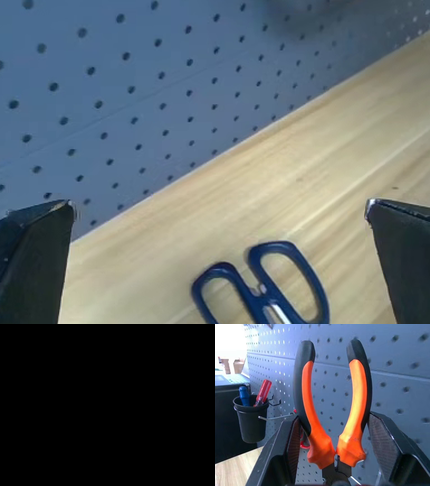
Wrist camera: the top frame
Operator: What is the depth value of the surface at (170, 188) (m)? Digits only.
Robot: 0.361
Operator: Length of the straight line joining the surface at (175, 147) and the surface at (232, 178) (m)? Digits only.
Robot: 0.059
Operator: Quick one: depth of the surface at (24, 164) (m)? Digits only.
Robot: 0.260
